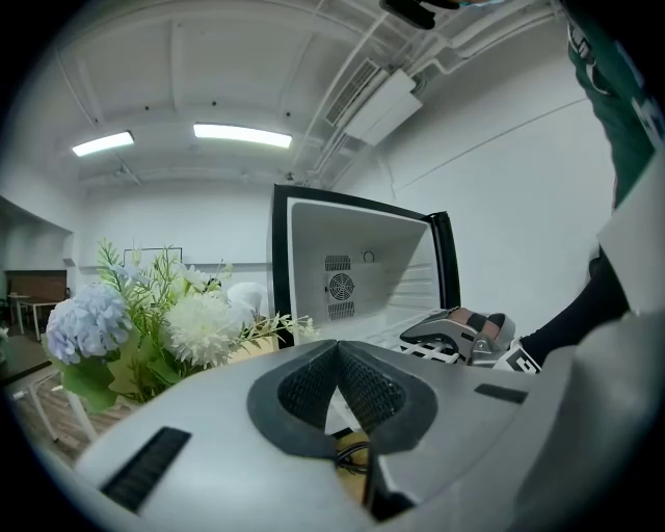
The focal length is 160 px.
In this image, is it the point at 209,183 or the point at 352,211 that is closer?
the point at 352,211

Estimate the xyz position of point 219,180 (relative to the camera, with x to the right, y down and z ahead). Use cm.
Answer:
(-219.3, -159.4, 240.9)

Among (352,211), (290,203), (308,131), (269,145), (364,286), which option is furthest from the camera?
(269,145)

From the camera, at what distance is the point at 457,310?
19.0 cm

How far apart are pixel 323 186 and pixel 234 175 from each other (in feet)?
6.018

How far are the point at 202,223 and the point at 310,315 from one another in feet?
10.040

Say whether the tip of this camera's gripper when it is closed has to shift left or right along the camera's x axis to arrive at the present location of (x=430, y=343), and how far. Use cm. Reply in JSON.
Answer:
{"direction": "right", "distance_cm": 13.0}

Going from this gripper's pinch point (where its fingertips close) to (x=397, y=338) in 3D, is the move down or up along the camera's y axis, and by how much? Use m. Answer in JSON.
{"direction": "down", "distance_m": 0.067}

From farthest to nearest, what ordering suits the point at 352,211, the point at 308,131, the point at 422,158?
the point at 308,131, the point at 422,158, the point at 352,211

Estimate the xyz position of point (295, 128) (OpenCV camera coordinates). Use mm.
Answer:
(-586, -2052, 1913)

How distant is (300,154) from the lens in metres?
2.358

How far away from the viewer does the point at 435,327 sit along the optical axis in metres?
0.176

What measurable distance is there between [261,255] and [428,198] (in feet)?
9.053

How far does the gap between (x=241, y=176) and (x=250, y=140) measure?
1.044m

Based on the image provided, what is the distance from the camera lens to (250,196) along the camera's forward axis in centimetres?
269.2

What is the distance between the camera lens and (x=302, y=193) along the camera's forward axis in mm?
236

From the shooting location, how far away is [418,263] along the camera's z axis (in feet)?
1.359

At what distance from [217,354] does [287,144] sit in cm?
231.5

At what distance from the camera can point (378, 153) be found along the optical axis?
2051 millimetres

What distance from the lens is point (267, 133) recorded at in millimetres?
1470

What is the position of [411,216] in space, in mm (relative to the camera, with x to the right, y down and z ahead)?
(191, -115, 354)

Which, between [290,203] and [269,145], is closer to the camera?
[290,203]

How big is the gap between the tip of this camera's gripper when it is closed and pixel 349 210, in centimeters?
22.5

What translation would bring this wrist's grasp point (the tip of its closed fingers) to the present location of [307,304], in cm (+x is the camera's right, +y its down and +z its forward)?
(-8.3, 6.2, 30.9)

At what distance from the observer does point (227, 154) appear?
78.42 inches

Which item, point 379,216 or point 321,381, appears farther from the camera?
point 379,216

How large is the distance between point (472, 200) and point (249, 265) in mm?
3340
